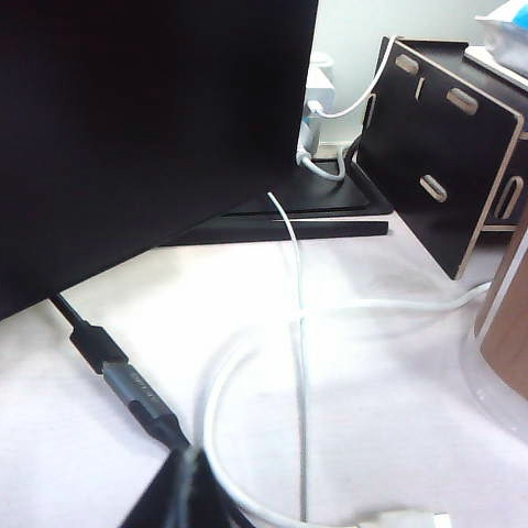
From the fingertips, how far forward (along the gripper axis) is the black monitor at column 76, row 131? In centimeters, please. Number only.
14.9
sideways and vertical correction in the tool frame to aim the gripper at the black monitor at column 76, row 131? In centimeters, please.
left by 6.2, up by 2.6
